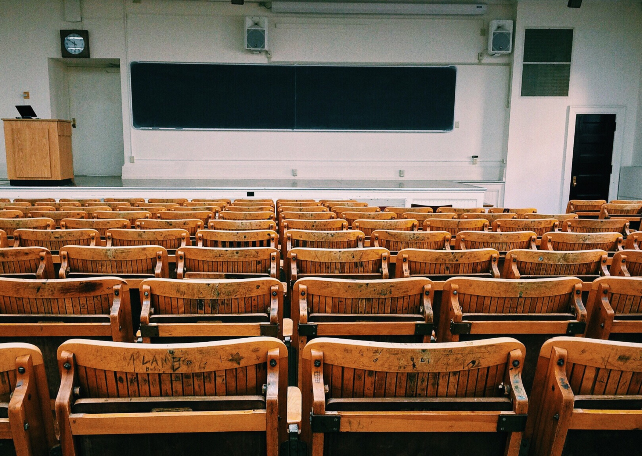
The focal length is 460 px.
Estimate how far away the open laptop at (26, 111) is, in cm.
772.1
